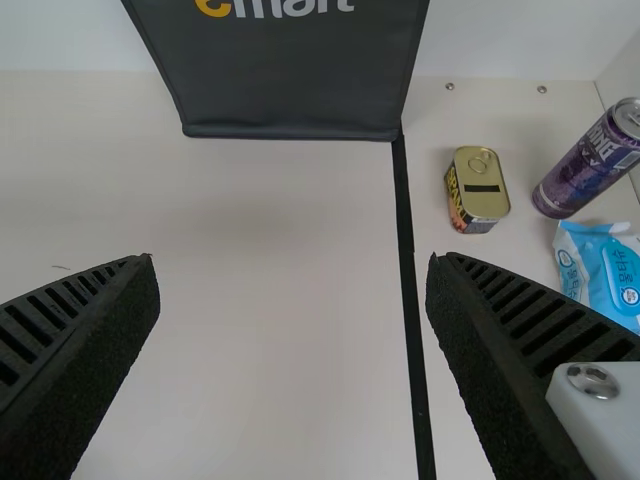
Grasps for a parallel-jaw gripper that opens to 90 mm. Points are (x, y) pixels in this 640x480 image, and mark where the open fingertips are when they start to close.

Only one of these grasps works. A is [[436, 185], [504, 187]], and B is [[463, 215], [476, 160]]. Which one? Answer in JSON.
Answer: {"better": "A", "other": "finger_hits_object"}

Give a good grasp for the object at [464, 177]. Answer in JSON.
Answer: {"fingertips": [[445, 216], [507, 222]]}

